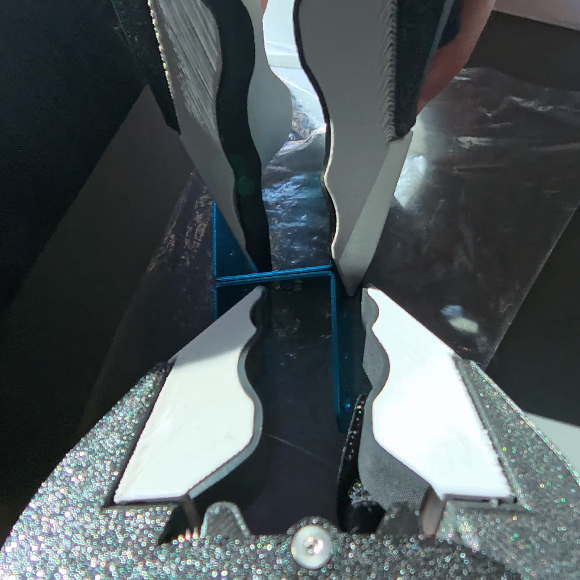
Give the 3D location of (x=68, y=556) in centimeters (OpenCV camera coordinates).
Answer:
(-3.4, 4.2, 5.3)

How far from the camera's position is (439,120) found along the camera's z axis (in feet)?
0.494

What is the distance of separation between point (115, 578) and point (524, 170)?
0.552 ft

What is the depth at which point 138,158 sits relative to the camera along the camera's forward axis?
0.737 feet

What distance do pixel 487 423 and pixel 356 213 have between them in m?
0.072

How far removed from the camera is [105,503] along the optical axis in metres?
0.060

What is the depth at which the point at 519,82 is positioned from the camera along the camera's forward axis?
0.140 metres

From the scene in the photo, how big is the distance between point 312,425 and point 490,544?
0.348 feet

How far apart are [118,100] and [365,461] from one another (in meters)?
0.281

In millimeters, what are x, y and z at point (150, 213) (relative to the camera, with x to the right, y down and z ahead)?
(-78, -41, 214)

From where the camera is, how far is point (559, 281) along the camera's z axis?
0.122m

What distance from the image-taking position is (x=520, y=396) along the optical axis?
0.396 ft

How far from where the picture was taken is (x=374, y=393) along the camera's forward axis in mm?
104

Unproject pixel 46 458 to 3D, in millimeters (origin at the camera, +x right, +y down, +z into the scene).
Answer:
(-147, 105, 216)

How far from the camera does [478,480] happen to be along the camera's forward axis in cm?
5.8

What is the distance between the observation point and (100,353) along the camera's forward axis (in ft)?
0.698

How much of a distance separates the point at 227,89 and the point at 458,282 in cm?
10.7
